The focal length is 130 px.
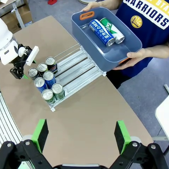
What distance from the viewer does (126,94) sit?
1689mm

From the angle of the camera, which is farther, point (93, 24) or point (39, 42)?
point (39, 42)

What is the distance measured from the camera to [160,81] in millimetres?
1805

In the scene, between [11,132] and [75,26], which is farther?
[11,132]

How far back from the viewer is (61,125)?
0.639 metres

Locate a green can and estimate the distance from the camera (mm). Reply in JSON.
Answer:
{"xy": [112, 30], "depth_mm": 553}

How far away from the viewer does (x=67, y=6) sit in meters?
2.151

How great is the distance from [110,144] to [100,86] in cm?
33.0

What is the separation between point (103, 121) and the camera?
0.662 metres

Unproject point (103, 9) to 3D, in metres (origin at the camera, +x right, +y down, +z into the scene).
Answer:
(0.099, -0.375, 0.558)

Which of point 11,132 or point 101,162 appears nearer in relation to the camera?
point 101,162

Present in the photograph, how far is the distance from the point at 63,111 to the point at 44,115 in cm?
10.8

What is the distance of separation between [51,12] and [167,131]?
8.022ft

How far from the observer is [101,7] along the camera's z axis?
21.71 inches

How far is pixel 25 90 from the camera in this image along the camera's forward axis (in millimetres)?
692

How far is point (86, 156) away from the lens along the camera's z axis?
59.0 cm

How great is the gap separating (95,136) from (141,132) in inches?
10.86

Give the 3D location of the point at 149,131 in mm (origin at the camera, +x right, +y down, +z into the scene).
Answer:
(914, 639, 1527)

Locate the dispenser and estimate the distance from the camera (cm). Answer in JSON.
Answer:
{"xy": [79, 68], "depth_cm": 75.9}

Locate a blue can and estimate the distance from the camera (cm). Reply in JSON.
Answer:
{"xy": [101, 31], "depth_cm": 53.9}
